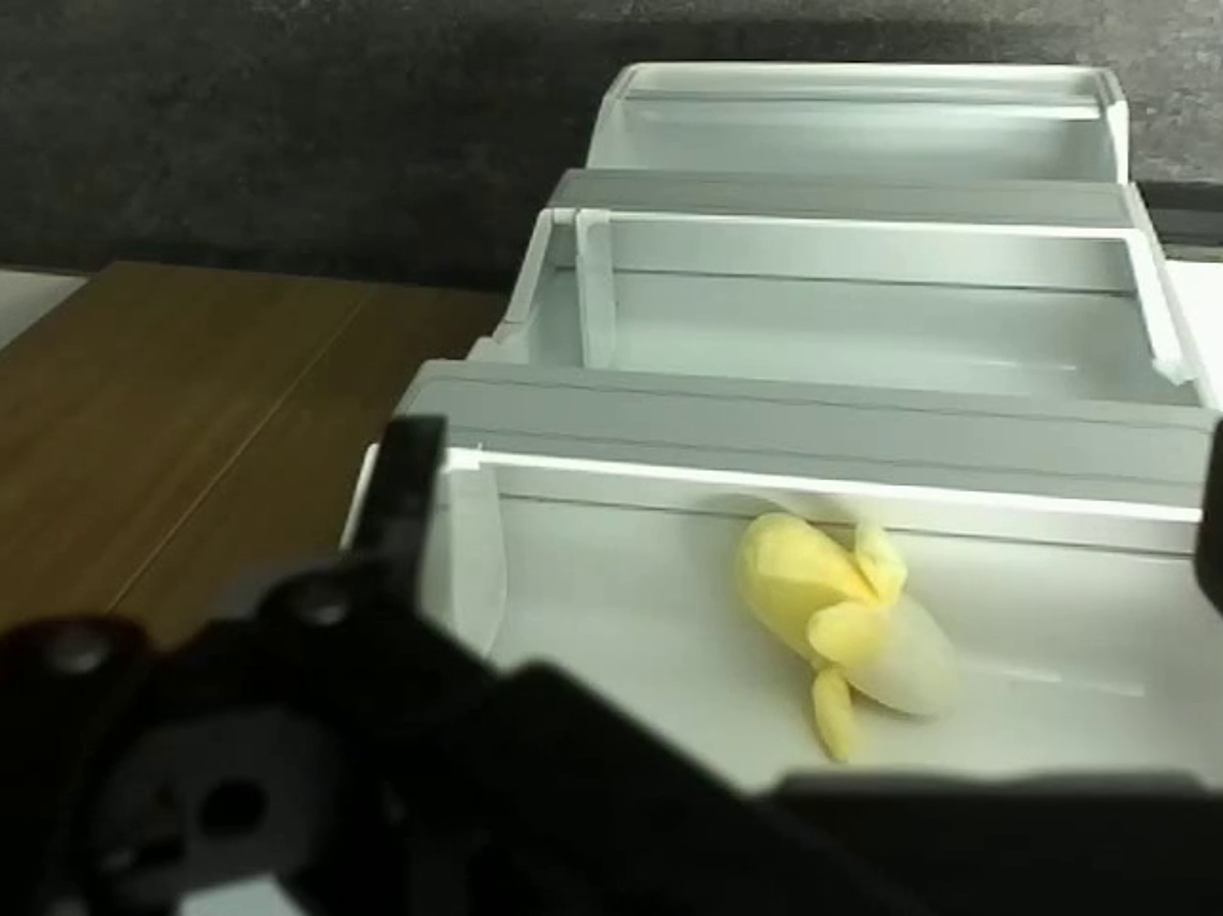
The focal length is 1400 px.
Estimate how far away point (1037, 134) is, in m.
1.211
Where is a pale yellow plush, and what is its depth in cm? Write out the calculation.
Location: (818, 593)
Opposite edges: (789, 515), (893, 708)
Apparent size = √((893 - 789)² + (708 - 515)²) = 219 px
Real size ≈ 10.8 cm
Depth = focal length × real size / apparent size = 1400 × 10.8 / 219 = 69.0 cm
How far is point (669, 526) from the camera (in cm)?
75.7
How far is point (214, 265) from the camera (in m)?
1.871
